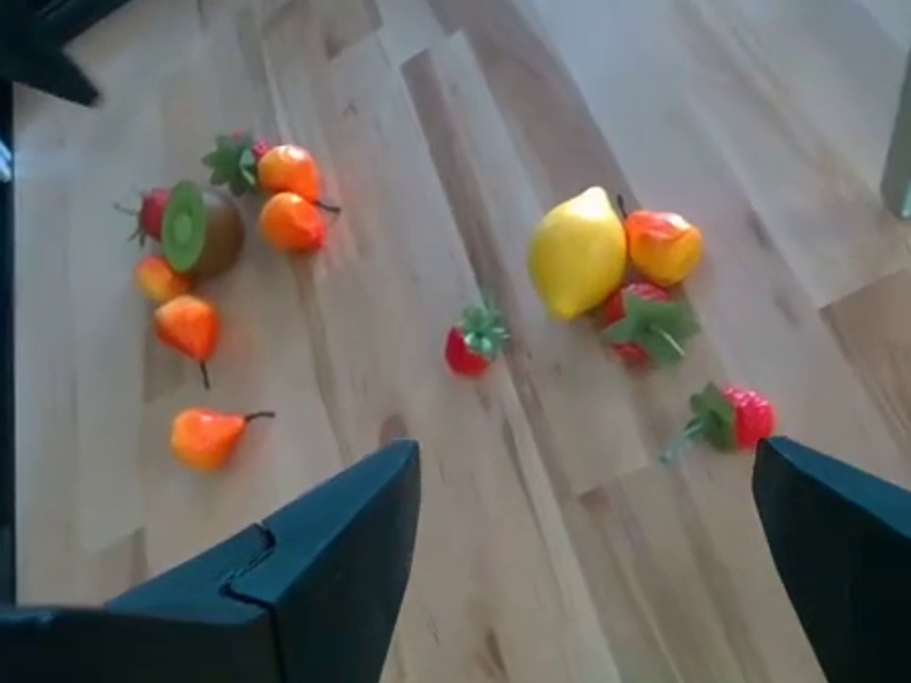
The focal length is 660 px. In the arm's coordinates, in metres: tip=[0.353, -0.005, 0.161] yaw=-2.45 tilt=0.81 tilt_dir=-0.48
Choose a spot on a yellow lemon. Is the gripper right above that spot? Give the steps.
Yellow lemon: pixel (580, 252)
Spot straight below the gripper: (727, 543)
Offset right in the picture ~ -0.044 m
Offset up in the picture ~ 0.114 m
Picture right, in the arm's axes = (cos(yaw), sin(yaw)) = (cos(-2.45), sin(-2.45)) = (-0.770, -0.638)
Picture up, in the arm's axes = (-sin(yaw), cos(yaw)) = (0.638, -0.770)
Move = offset right * picture right + offset up * picture up = -0.044 * (-0.770, -0.638) + 0.114 * (0.638, -0.770) = (0.107, -0.060) m
New position = tip + move = (0.353, -0.005) + (0.107, -0.060) = (0.460, -0.065) m
Length of the move = sqrt(0.107**2 + (-0.060)**2) = 0.123 m
Lined up (within 0.02 m)? 0.123 >= 0.02, so no
